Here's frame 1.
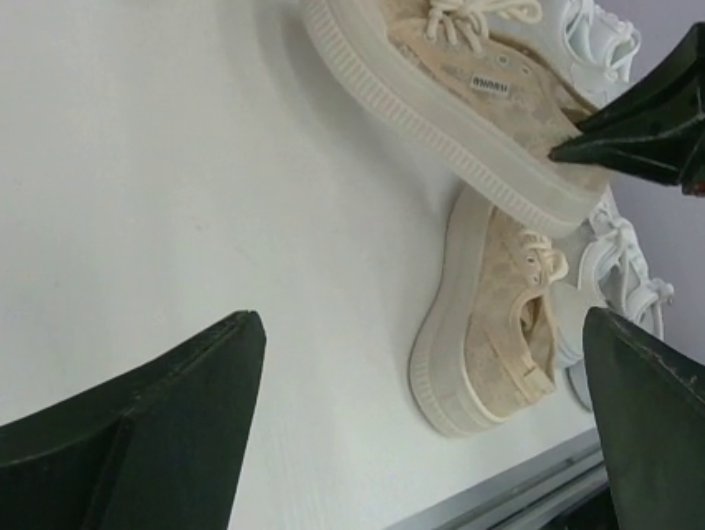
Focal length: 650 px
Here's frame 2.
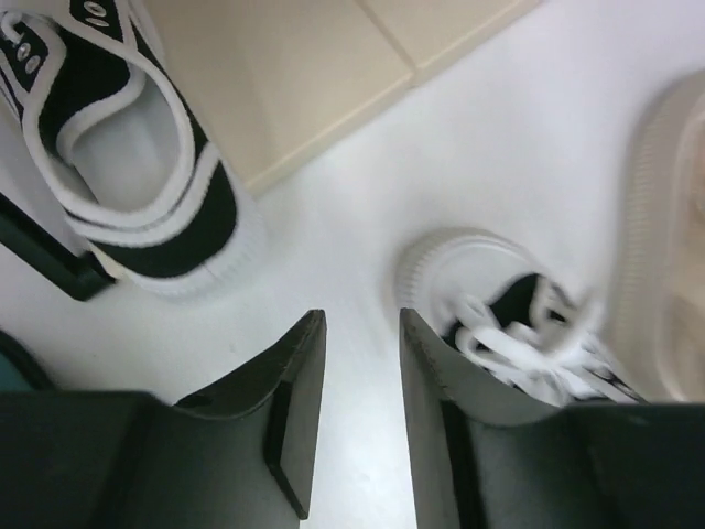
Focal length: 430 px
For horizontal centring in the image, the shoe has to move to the right.
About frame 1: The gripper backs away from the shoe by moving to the left.
